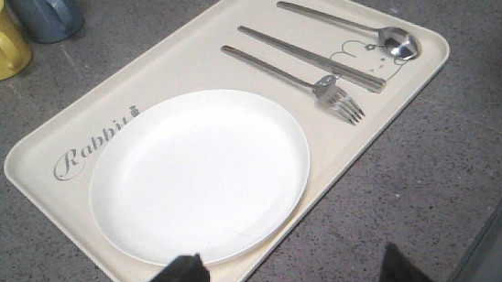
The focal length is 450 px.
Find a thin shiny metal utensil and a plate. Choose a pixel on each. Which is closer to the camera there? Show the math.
Thin shiny metal utensil: pixel (330, 95), depth ≈ 43.6 cm
Plate: pixel (203, 175), depth ≈ 39.1 cm
Depths: 39.1 < 43.6
Closer: plate
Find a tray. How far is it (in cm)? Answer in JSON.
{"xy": [50, 164], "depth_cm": 41.8}
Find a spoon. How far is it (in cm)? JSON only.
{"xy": [400, 44], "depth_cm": 46.1}
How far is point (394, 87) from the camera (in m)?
0.436
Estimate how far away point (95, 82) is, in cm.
48.7
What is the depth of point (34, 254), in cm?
36.5
